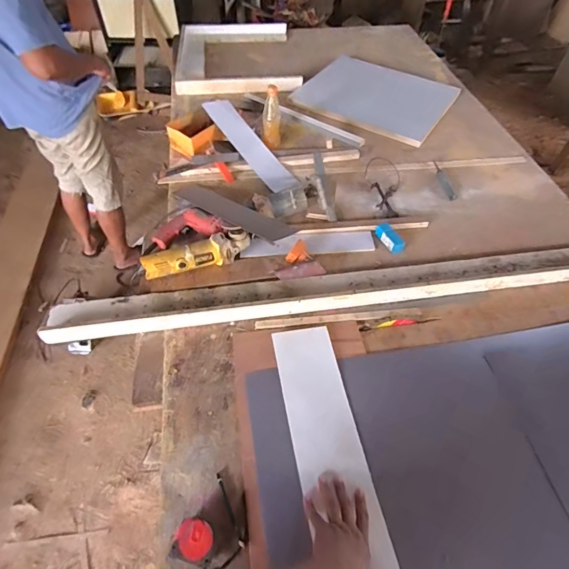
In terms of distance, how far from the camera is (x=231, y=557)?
2.049 ft

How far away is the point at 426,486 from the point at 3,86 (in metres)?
1.759

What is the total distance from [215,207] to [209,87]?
65.3cm

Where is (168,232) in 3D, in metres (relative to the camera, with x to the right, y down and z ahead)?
(-0.308, -0.138, 1.058)

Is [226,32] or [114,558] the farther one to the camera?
[226,32]

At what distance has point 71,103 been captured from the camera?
1374 millimetres

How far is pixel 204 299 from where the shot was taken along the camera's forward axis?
37.20 inches

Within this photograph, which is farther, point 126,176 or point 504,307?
point 126,176

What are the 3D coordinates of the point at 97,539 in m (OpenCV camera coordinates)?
(-0.643, 0.880, 1.369)

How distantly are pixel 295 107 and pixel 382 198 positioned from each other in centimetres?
58.7

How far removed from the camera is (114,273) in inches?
79.51

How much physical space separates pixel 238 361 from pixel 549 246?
89.2cm

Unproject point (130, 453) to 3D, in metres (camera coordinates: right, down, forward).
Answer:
(-0.597, 0.653, 1.534)

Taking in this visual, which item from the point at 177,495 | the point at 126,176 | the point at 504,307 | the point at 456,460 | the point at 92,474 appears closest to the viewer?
the point at 177,495

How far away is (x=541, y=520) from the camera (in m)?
0.716

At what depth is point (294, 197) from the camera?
3.427 ft

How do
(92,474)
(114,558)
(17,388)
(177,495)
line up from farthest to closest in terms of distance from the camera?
(17,388) → (92,474) → (114,558) → (177,495)

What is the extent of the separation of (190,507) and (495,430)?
0.626m

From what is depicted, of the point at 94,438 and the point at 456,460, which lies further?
the point at 94,438

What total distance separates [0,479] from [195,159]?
1353 mm

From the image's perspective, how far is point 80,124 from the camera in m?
1.448

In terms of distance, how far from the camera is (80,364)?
1754 mm

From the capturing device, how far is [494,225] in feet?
3.745
